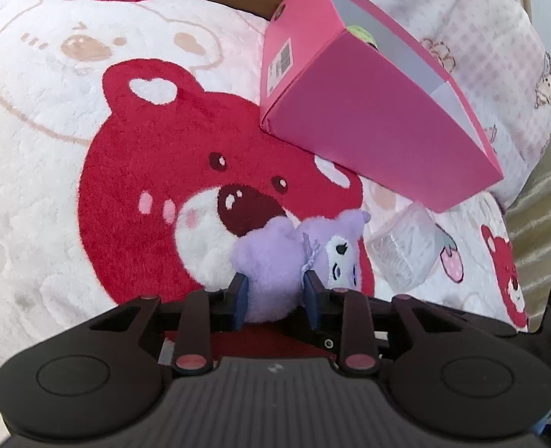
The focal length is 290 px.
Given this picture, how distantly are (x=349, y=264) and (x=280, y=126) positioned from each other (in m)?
0.106

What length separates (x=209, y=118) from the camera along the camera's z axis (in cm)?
18.1

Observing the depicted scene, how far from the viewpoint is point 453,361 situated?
0.181 feet

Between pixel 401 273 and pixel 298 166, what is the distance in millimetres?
115

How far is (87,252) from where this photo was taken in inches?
4.38

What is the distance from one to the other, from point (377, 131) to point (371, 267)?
0.339ft

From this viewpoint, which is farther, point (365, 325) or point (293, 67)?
point (293, 67)

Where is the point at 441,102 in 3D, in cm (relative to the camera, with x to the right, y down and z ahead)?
(23.7, -17.1, 33.7)

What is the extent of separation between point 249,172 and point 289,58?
0.088 meters

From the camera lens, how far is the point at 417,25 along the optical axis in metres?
0.291

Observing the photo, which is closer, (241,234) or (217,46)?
(241,234)

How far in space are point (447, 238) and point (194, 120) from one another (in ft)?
0.982

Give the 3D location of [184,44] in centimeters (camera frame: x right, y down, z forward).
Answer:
(-7.6, -14.9, 19.9)

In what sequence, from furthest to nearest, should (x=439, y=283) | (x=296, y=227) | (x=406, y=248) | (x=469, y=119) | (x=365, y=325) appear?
(x=469, y=119), (x=439, y=283), (x=406, y=248), (x=296, y=227), (x=365, y=325)

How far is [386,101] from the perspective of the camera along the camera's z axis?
0.170 metres

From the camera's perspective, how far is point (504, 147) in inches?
15.81

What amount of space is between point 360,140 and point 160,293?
0.569 feet

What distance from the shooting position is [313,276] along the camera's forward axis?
135 mm

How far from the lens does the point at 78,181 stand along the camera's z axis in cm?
11.9

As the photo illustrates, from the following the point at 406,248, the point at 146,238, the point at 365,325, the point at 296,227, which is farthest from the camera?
the point at 406,248

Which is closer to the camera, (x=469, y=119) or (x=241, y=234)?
(x=241, y=234)

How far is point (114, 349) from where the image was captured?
2.38 inches

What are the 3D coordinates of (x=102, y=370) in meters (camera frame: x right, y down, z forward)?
(-0.040, 0.035, 0.052)
